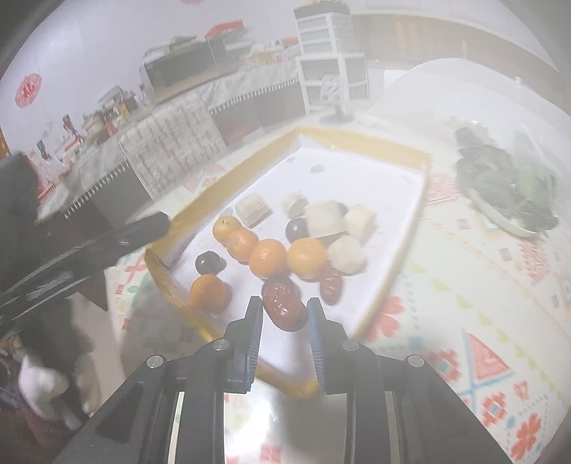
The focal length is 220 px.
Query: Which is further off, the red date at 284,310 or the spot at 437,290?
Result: The spot at 437,290.
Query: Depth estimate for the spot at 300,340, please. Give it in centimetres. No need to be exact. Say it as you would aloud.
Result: Sixteen centimetres.
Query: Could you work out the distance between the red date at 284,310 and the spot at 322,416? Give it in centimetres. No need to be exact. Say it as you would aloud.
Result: Nine centimetres.
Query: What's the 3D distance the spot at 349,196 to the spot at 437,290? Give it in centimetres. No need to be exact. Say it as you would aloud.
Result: Fifteen centimetres.
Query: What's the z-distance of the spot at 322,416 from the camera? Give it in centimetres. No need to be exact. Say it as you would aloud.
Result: Twelve centimetres.
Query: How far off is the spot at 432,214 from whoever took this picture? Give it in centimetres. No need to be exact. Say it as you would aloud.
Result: Twenty-one centimetres.
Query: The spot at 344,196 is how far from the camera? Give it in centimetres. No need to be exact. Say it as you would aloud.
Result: Twenty-six centimetres.
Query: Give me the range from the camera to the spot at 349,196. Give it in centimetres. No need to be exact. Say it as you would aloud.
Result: Twenty-six centimetres.
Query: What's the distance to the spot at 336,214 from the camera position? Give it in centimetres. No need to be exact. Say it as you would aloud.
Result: Nineteen centimetres.
